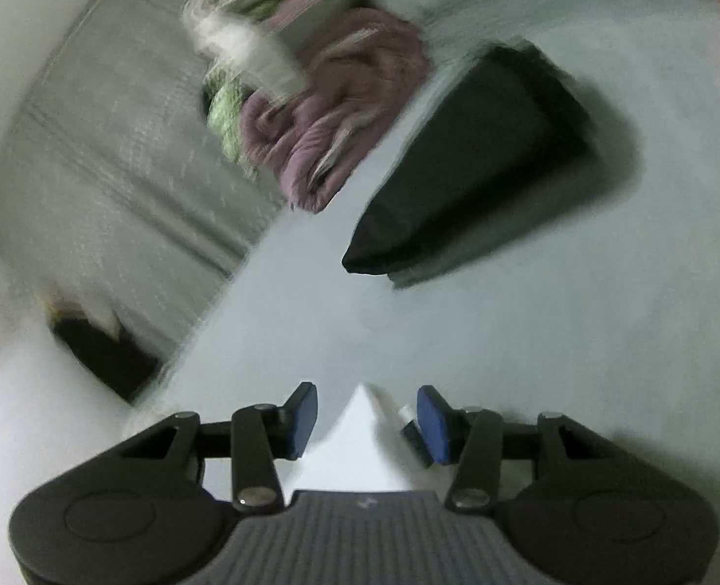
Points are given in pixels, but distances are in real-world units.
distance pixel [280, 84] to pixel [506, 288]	26 in
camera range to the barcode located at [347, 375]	no barcode in view
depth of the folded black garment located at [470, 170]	8 in
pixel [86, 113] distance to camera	66 in
